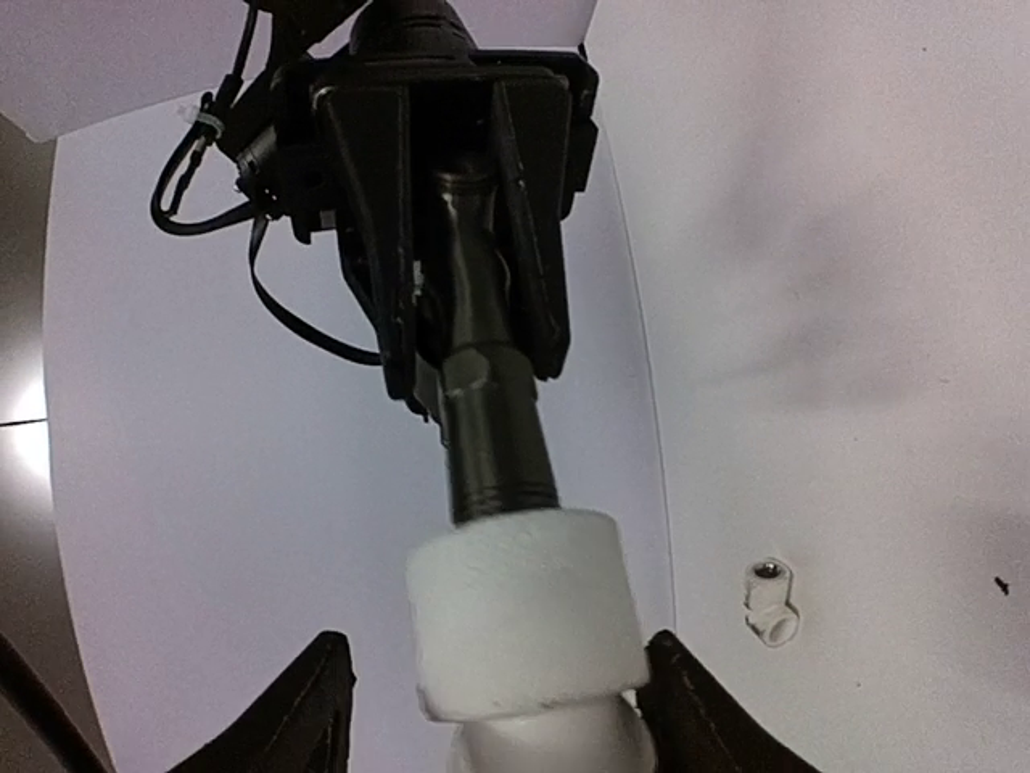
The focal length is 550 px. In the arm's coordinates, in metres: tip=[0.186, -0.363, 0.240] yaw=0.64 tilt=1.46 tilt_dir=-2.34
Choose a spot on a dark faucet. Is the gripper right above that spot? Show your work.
Dark faucet: pixel (491, 419)
Spot straight below the gripper: right of the picture
Gap right in the picture ≈ -0.027 m
Gap up in the picture ≈ 0.035 m
Picture right, in the arm's axes = (cos(yaw), sin(yaw)) = (cos(0.64), sin(0.64)) = (0.802, 0.597)
Picture up, in the arm's axes = (-sin(yaw), cos(yaw)) = (-0.597, 0.802)
Move = gap right * picture right + gap up * picture up = -0.027 * (0.802, 0.597) + 0.035 * (-0.597, 0.802) = (-0.043, 0.012) m
Goal = tip + move = (0.186, -0.363) + (-0.043, 0.012) = (0.143, -0.351) m
Length of the move = sqrt((-0.043)^2 + 0.012^2) = 0.045 m
Lined up (within 0.02 m)? 0.045 >= 0.02, so no
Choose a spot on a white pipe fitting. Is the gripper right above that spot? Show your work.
White pipe fitting: pixel (515, 612)
Spot straight below the gripper: right of the picture
Gap right in the picture ≈ 0.007 m, after correcting for the viewing angle (in raw pixels, the point is left of the landing spot)
Gap up in the picture ≈ 0.027 m
Picture right, in the arm's axes = (cos(yaw), sin(yaw)) = (cos(0.64), sin(0.64)) = (0.802, 0.597)
Picture up, in the arm's axes = (-sin(yaw), cos(yaw)) = (-0.597, 0.802)
Move = gap right * picture right + gap up * picture up = 0.007 * (0.802, 0.597) + 0.027 * (-0.597, 0.802) = (-0.011, 0.026) m
Goal = tip + move = (0.186, -0.363) + (-0.011, 0.026) = (0.175, -0.337) m
Length of the move = sqrt((-0.011)^2 + 0.026^2) = 0.028 m
Lined up (within 0.02 m)? 0.028 >= 0.02, so no
